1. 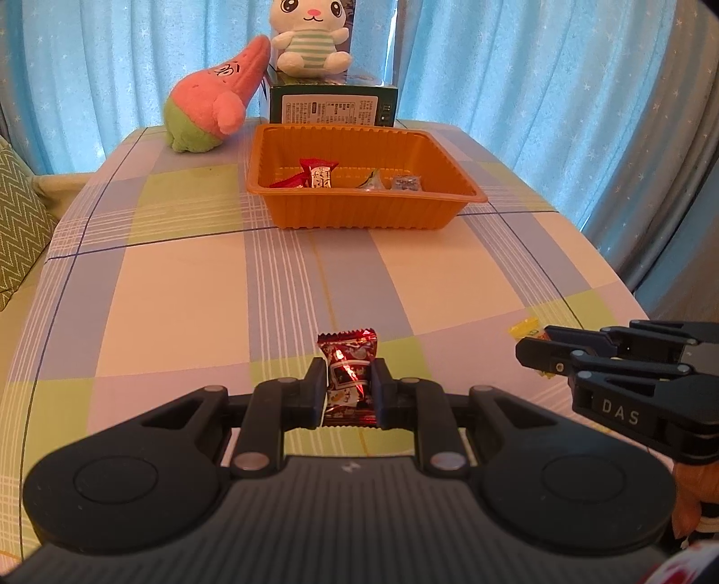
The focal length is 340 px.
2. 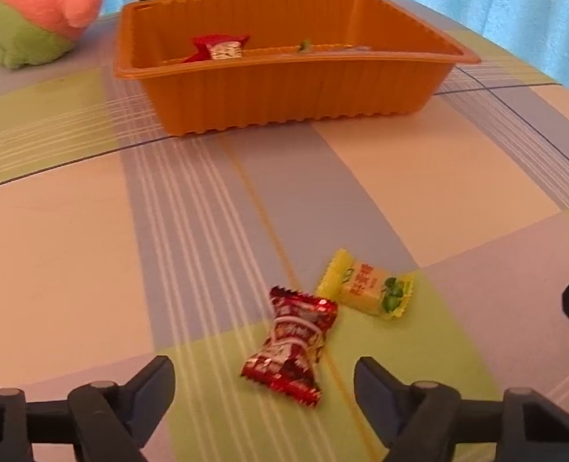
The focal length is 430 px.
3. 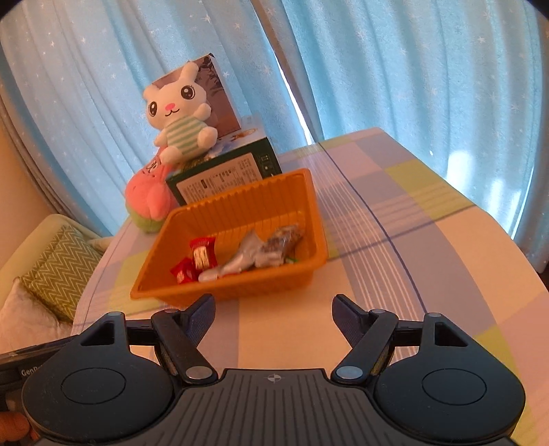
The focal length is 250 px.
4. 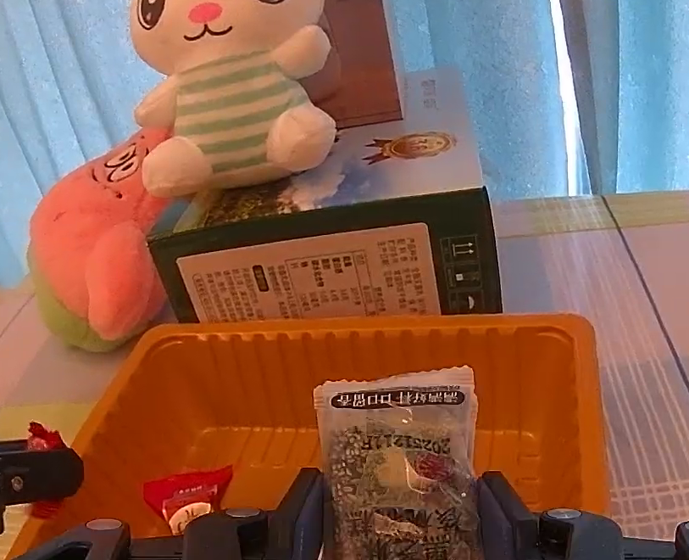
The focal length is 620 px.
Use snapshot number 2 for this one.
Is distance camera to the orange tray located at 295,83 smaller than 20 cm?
No.

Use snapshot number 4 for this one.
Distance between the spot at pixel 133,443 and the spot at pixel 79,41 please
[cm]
59.9

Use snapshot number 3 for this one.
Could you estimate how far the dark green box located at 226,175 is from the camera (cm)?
43.8

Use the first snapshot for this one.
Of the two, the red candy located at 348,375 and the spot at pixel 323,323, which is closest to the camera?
red candy located at 348,375

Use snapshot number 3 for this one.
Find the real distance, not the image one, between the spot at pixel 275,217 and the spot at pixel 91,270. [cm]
103.0

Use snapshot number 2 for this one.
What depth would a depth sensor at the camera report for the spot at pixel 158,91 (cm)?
26.2

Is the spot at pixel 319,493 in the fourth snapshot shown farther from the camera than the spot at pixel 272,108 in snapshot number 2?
No.

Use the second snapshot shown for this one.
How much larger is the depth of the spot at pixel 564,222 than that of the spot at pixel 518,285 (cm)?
4.2

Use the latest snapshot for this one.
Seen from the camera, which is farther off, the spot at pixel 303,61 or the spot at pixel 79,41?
spot at pixel 79,41

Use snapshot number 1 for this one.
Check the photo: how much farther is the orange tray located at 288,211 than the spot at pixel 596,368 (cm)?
22.3

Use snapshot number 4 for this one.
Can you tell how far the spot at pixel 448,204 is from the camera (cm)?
33.3

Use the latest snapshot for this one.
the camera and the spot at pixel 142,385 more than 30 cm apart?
Yes.

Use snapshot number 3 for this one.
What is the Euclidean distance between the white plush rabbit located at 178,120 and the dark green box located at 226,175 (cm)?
13.5

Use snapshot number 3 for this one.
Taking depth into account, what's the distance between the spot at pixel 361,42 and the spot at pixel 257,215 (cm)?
51.3

